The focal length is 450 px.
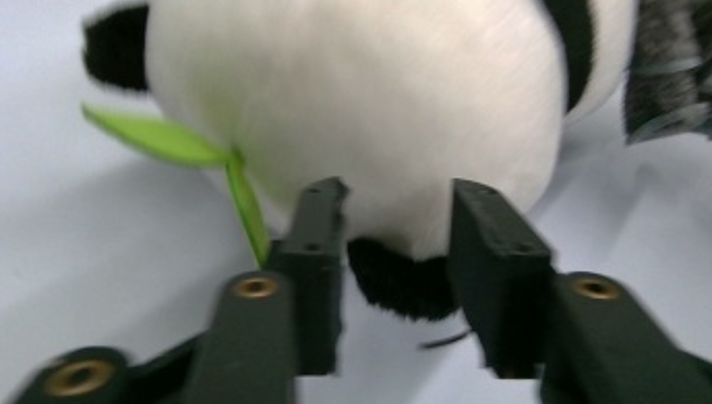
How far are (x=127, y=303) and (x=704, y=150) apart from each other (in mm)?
415

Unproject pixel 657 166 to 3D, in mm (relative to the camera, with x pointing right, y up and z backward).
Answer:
(214, 25, -315)

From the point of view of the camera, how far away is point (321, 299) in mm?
76

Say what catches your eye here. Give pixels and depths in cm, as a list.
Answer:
- black paw (400, 282): 12.3 cm

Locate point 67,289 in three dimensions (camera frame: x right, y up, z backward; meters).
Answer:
(-0.096, -0.029, -0.149)

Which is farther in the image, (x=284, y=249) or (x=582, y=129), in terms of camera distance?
(x=582, y=129)

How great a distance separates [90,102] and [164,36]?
0.101m

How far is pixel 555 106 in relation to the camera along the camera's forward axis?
0.417 ft

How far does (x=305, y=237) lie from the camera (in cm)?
7.7

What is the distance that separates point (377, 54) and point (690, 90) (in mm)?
186

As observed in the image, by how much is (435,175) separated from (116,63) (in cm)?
9.9

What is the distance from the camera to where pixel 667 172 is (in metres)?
0.315

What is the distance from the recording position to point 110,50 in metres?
0.130

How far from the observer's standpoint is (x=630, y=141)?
238 millimetres

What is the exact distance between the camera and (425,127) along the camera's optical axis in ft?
0.362

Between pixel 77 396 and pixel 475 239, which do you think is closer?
pixel 77 396

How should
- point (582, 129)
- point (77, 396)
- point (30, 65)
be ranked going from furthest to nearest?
1. point (582, 129)
2. point (30, 65)
3. point (77, 396)

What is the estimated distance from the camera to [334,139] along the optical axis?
0.371ft
